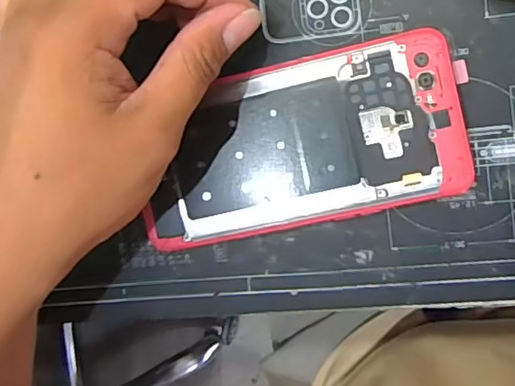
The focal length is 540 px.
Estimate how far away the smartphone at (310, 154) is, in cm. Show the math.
Edges: (147, 207), (469, 139)
Actual size parallel to the image plane ≈ 15.0 cm
Apparent size = sqrt((469 - 147)^2 + (207 - 139)^2) = 329 px
Distance from the camera = focal length * actual size / apparent size = 540 * 15.0 / 329 = 24.6 cm
